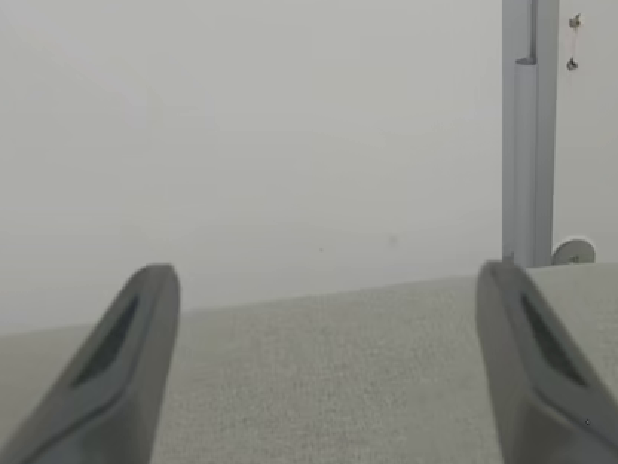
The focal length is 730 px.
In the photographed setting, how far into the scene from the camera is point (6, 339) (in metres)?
0.501

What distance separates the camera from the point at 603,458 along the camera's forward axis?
0.250 feet

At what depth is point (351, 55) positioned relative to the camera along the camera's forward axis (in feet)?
1.983

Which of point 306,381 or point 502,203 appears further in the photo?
point 502,203

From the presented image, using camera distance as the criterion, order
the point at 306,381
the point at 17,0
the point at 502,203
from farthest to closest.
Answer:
1. the point at 502,203
2. the point at 17,0
3. the point at 306,381

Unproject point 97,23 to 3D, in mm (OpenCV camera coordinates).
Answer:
(-166, -164, 565)

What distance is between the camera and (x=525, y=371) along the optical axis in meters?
0.087

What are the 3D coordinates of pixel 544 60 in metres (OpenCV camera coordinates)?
(0.214, -0.156, 0.655)

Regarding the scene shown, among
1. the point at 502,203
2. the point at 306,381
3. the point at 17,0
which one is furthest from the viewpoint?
the point at 502,203

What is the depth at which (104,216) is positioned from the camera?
2.084 ft

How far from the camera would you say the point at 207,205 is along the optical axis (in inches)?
25.31

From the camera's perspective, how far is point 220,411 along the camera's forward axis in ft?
1.316

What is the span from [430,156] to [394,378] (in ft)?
0.932

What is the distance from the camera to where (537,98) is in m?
0.675

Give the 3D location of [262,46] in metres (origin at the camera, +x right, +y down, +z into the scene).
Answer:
(-0.038, -0.151, 0.591)

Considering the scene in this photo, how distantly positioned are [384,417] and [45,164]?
1.215ft

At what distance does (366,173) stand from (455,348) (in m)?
0.246

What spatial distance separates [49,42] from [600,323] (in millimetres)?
446

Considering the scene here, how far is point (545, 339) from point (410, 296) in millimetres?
410

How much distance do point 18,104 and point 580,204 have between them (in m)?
0.537

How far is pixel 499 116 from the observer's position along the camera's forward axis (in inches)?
25.43
